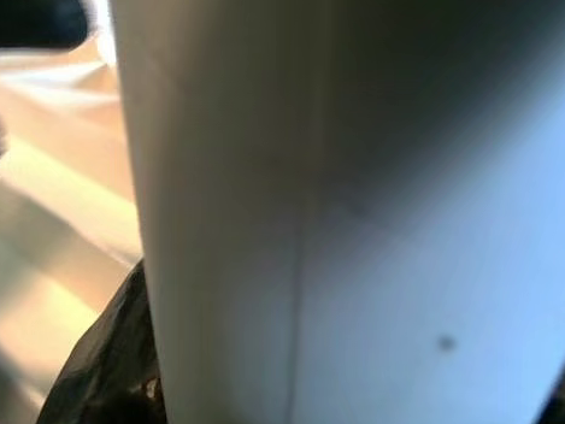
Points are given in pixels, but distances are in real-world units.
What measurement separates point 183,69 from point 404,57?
0.021 m

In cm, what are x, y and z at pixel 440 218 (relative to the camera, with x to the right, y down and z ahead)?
(1.6, 0.1, 4.9)

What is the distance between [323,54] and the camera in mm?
43

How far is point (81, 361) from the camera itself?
6.3cm

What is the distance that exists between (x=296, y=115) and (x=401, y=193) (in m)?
0.013

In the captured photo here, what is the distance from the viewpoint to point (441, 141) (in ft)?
0.151

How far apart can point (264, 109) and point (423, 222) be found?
19mm

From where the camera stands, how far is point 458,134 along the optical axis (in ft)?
0.150

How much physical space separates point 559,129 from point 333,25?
0.077 ft

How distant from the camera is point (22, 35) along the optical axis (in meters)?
0.102

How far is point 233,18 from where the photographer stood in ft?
0.143

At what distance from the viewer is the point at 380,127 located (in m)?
0.045

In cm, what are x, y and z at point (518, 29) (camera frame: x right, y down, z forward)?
(2.0, -1.6, 4.2)

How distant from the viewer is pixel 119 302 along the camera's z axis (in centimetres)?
7.0

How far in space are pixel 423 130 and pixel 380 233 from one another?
11mm

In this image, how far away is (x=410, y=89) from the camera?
0.044 metres

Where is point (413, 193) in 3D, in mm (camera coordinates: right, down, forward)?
(13, -2, 48)
